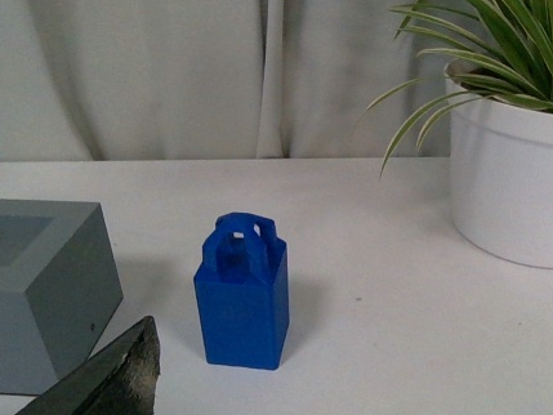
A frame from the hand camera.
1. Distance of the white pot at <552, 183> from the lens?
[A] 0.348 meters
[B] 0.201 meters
A
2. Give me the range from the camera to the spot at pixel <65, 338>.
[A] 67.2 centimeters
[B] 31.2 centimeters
B
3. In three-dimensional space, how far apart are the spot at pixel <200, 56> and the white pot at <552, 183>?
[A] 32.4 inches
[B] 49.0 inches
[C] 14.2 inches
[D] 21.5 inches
C
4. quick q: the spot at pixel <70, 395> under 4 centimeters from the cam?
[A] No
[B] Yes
A
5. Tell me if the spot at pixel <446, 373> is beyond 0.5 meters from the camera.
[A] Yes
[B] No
B
